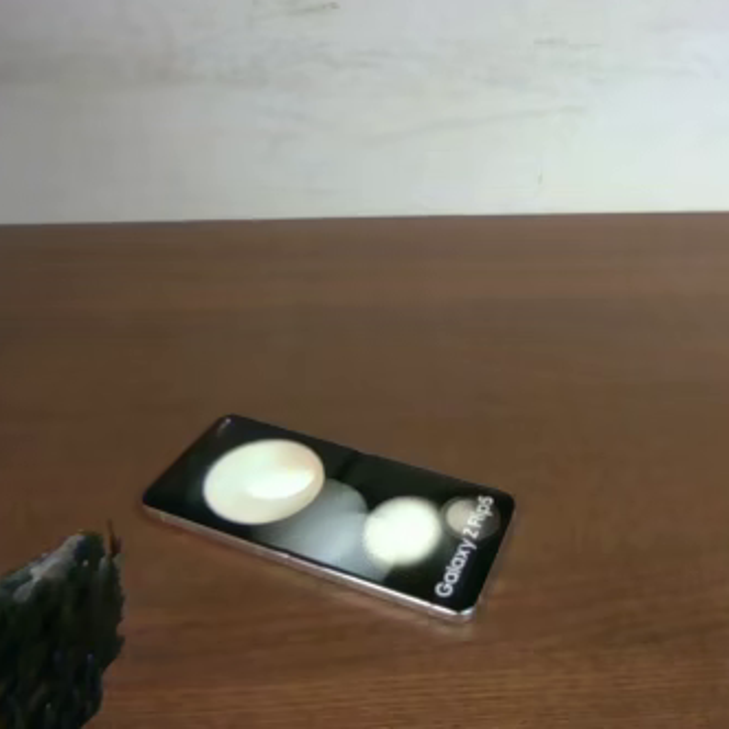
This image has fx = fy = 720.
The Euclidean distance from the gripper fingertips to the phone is 23.5 cm.
